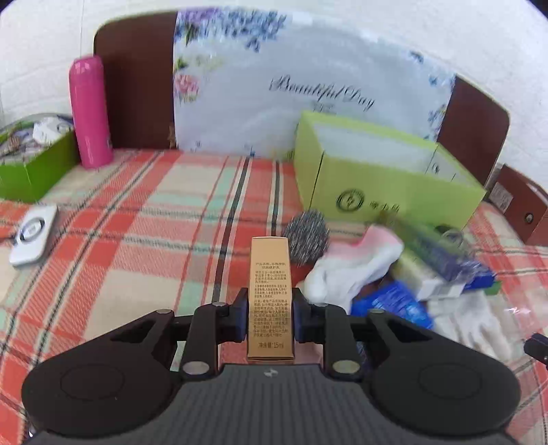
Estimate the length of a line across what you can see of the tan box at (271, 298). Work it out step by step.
Real span ≈ 2.2 cm
Opposite edges: (248, 298), (291, 298)
Span in pixels = 291 - 248 = 43 px
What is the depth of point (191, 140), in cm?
41.5
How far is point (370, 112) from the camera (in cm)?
37.4
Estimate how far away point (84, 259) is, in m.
0.216
